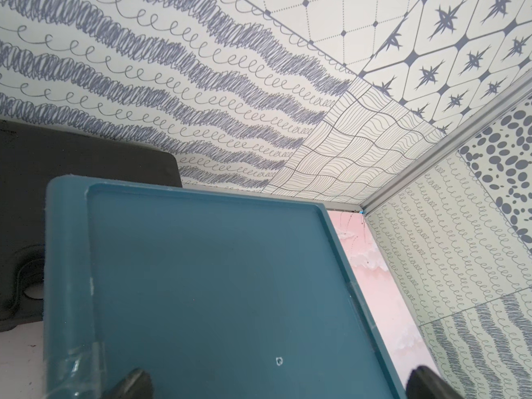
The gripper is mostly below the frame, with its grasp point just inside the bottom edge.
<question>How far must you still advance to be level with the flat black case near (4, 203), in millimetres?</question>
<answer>roughly 162 millimetres</answer>
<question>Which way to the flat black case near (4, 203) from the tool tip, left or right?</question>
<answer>left</answer>
